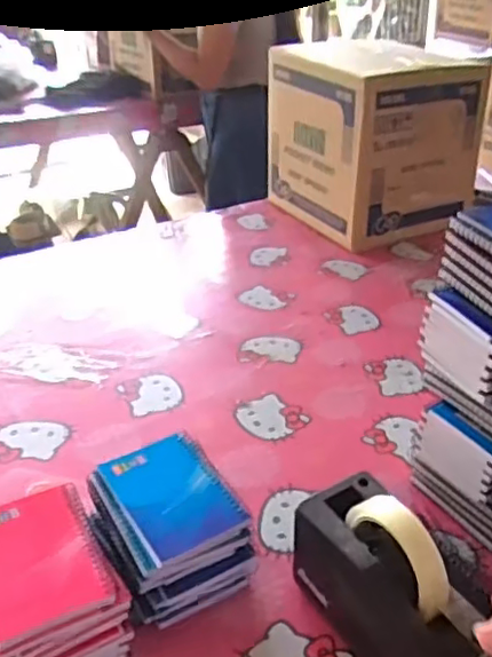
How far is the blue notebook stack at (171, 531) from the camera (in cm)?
60.1
